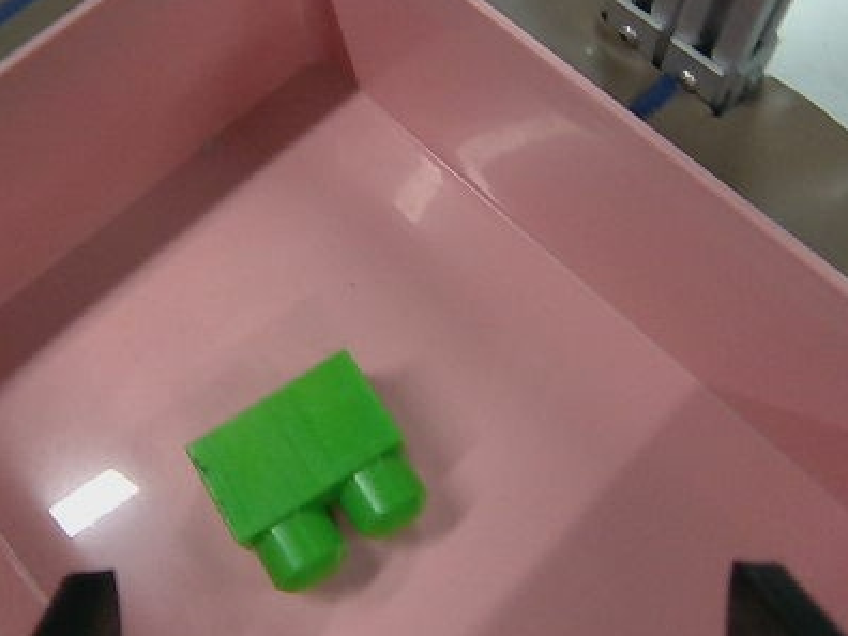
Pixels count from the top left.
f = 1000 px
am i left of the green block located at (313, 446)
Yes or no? no
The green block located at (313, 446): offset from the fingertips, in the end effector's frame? left 2.2cm; down 3.0cm; forward 16.0cm
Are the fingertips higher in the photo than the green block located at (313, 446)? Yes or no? no
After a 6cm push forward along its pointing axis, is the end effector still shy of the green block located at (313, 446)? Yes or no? yes
